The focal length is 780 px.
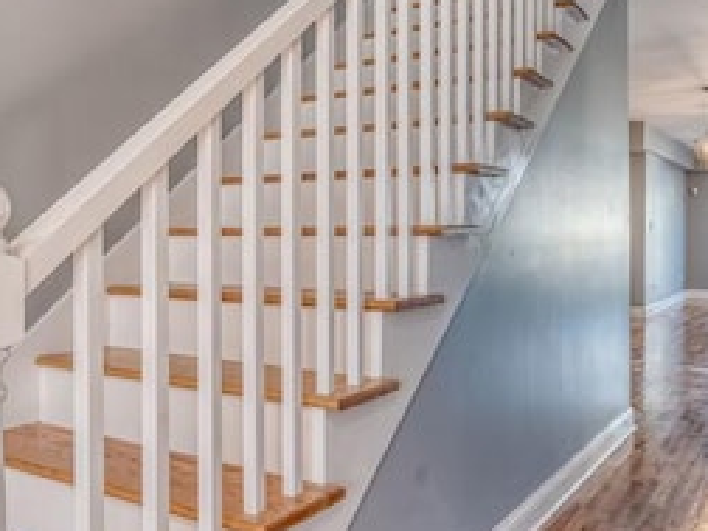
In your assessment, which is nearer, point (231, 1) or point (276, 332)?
point (276, 332)

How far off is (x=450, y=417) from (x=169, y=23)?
1501 mm

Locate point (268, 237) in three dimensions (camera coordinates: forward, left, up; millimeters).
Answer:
(2268, 252, 84)

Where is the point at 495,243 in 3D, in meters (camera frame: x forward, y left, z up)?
(2.50, -0.45, 0.07)

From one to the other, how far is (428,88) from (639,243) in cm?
941

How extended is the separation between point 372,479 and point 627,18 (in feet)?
11.3

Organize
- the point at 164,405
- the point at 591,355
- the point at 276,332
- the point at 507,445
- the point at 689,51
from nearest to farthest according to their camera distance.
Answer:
1. the point at 164,405
2. the point at 276,332
3. the point at 507,445
4. the point at 591,355
5. the point at 689,51

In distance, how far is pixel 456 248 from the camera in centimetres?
222

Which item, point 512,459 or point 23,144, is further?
point 512,459

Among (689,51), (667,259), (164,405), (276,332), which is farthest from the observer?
(667,259)

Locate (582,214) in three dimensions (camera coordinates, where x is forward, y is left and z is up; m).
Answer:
(3.44, -1.00, 0.22)

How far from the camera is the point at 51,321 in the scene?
2.18m

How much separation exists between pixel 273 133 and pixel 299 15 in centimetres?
129

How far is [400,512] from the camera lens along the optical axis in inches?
80.4

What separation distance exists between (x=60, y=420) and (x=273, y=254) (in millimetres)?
729

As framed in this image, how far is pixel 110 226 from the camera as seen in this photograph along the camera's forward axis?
243 centimetres

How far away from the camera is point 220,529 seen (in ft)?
4.68

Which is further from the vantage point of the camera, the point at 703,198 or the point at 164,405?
the point at 703,198

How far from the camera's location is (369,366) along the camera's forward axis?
190 centimetres

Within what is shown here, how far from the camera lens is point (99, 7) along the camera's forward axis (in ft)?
7.36

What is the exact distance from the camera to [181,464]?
172 centimetres

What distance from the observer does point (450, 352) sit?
2.28 m

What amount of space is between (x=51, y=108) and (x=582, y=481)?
2.66 metres
